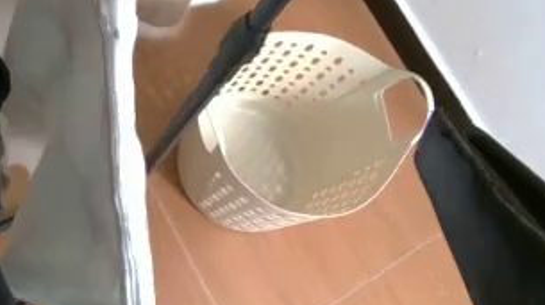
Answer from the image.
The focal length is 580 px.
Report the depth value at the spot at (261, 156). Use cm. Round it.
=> 138 centimeters
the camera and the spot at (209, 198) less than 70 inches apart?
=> Yes
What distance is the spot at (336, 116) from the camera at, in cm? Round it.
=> 132 centimeters
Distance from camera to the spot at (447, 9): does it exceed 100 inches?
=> No
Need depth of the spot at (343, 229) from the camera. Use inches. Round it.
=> 58 inches
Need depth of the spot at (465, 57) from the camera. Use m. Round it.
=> 1.58 meters
